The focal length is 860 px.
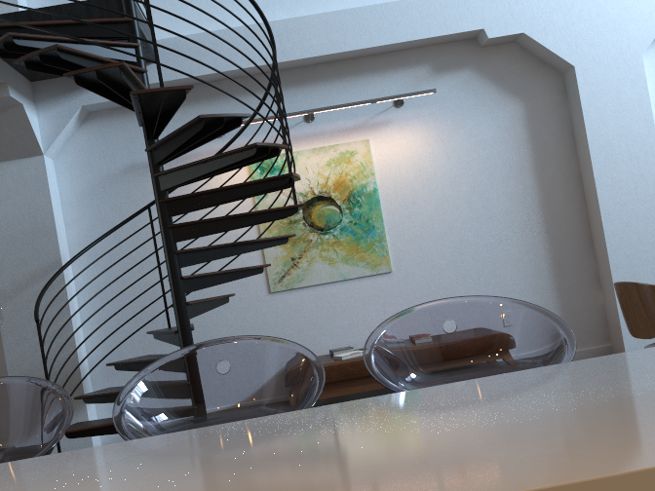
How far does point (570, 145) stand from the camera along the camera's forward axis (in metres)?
7.80

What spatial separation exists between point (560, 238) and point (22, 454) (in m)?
6.25

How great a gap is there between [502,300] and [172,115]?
376 centimetres

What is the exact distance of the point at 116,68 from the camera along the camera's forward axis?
17.2ft

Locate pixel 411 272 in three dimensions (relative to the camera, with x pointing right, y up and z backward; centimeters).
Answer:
(75, -24, -769)

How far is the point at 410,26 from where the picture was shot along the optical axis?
7.47 m

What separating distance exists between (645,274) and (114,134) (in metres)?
4.78

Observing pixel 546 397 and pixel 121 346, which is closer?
pixel 546 397

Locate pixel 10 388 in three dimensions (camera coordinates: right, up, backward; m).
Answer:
(-0.86, -0.39, -2.33)

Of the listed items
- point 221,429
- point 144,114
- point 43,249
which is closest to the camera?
point 221,429

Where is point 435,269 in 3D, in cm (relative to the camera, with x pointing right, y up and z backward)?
(96, -21, -770)

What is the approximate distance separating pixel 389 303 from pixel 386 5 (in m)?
2.58

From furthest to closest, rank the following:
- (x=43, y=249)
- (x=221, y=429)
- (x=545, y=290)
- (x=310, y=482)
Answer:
(x=545, y=290), (x=43, y=249), (x=221, y=429), (x=310, y=482)

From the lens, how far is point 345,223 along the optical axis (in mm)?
7668

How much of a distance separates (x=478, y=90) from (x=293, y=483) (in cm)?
695

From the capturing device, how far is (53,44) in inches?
224

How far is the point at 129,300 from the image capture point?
7.57 m

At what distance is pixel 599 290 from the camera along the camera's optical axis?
7.76 meters

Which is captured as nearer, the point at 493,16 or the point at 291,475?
the point at 291,475

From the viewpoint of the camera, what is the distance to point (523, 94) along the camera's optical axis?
780 cm

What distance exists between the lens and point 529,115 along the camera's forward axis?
7.79m

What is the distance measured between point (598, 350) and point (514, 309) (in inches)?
227

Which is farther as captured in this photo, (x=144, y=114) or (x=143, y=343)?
(x=143, y=343)
